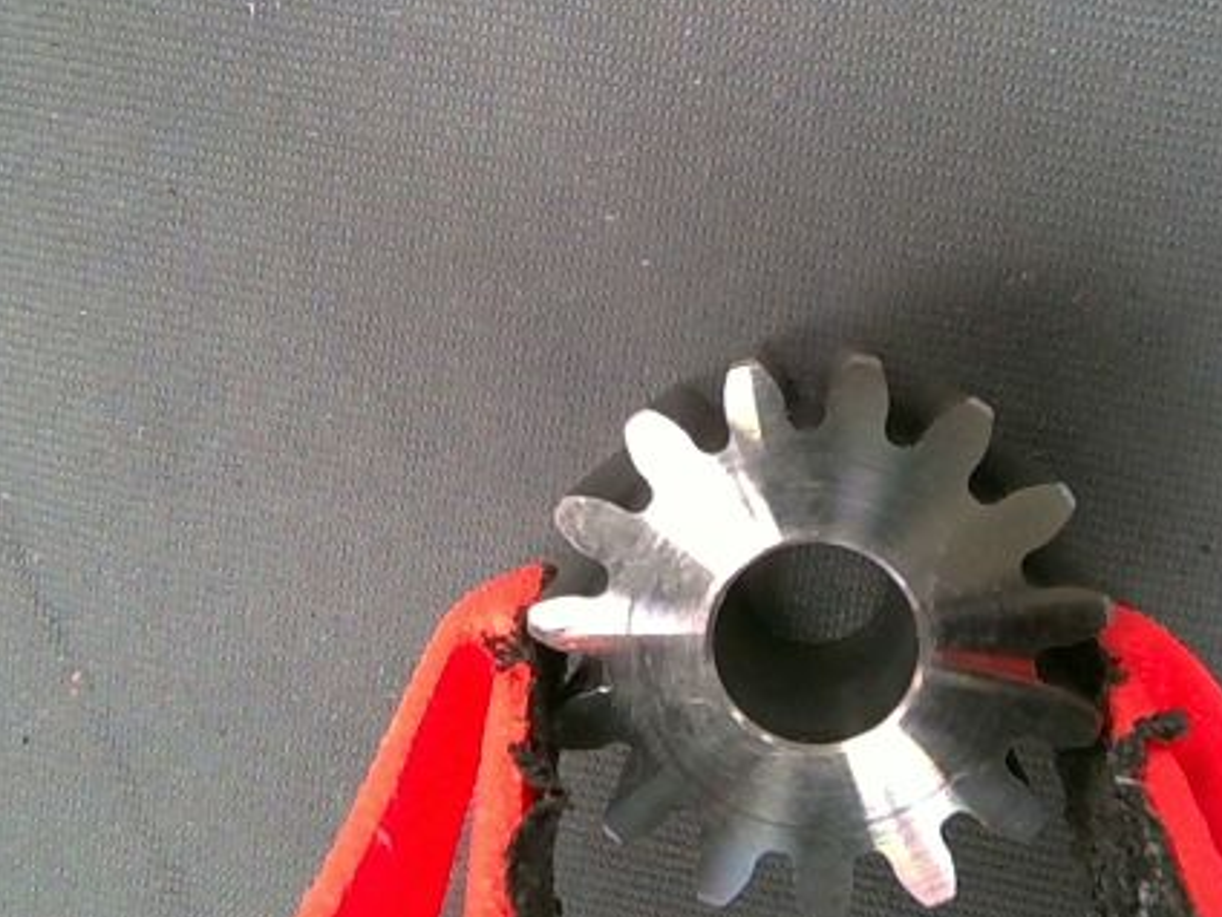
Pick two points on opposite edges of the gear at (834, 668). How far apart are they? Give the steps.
True size ≈ 4.2 cm
Edges: (732, 370), (912, 896)
Apparent size = √((912 - 732)² + (896 - 370)²) = 556 px
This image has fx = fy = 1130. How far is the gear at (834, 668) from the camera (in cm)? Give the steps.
Depth = focal length × true size / apparent size = 1130 × 4.2 / 556 = 8.5 cm
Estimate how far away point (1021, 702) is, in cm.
8.2
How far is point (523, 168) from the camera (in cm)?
11.1
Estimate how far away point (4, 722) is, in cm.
12.1
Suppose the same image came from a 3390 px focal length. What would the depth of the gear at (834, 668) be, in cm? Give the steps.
Depth = focal length × true size / apparent size = 3390 × 4.2 / 556 = 25.6 cm
